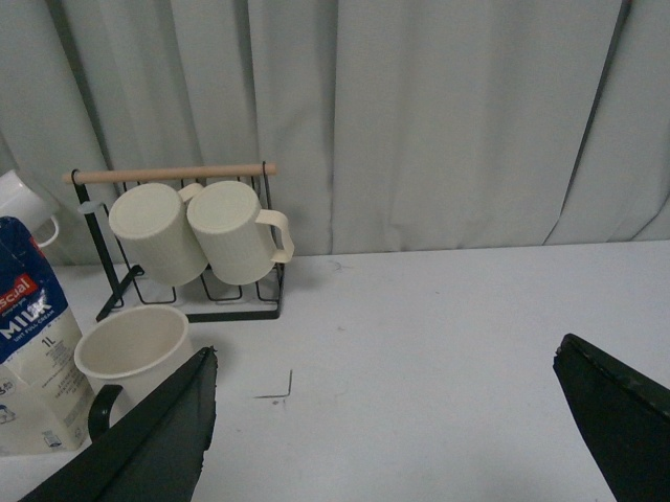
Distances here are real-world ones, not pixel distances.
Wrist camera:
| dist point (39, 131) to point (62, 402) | 336 mm |
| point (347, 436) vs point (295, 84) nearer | point (347, 436) |
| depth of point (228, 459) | 357 mm |
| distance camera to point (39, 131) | 497 mm |
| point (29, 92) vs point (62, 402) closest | point (62, 402) |
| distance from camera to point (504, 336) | 479 mm |
